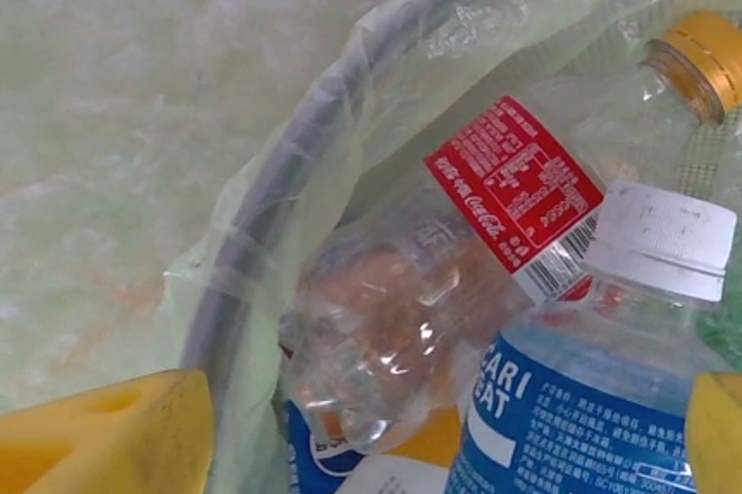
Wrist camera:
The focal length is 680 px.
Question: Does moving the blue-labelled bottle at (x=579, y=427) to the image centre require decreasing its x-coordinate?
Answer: Yes.

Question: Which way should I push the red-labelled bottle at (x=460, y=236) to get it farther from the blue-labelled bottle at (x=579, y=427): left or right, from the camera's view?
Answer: Left.

